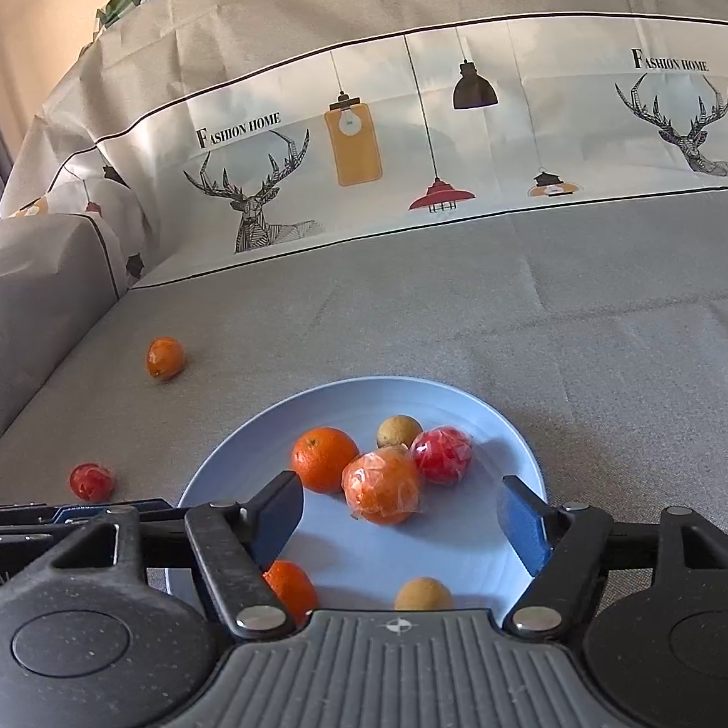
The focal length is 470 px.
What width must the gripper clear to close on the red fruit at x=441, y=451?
1.2 inches
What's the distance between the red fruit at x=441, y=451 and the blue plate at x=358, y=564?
Approximately 2.8 inches.
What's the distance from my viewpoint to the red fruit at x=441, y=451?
About 9.1 inches.
